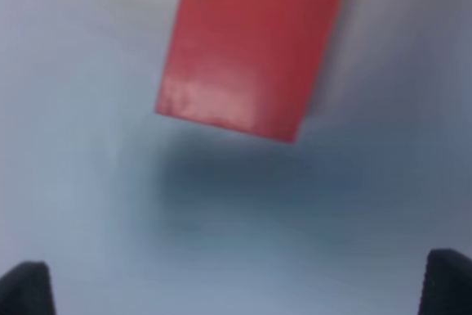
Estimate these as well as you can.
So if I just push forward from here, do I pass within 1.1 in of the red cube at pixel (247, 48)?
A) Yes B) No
B) No
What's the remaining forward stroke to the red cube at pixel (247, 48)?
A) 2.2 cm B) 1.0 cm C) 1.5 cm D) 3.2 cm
D) 3.2 cm
